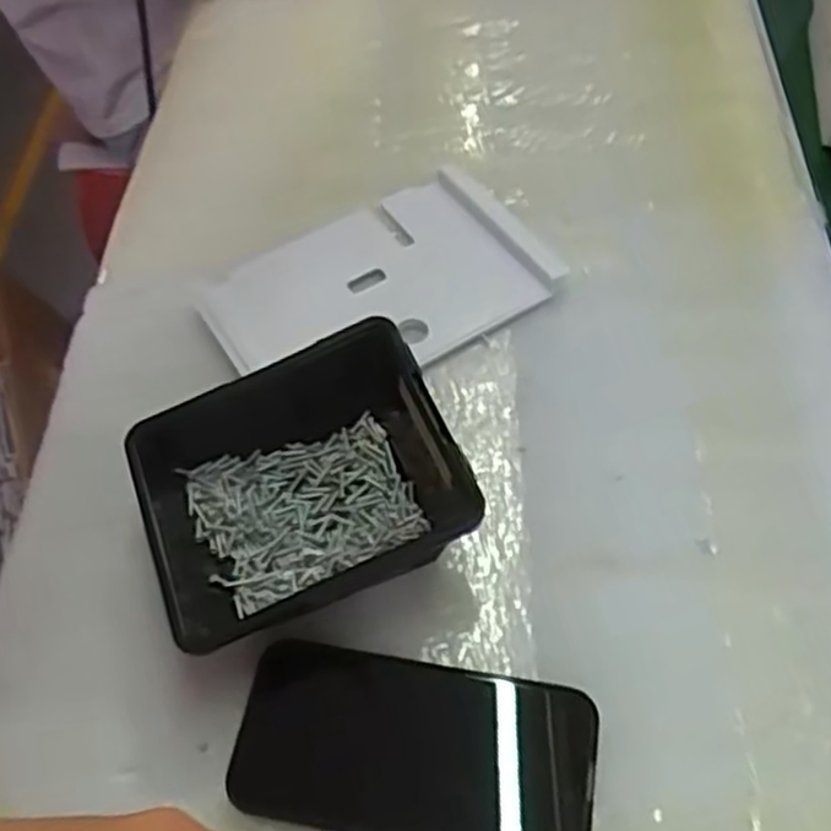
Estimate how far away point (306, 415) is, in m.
0.377
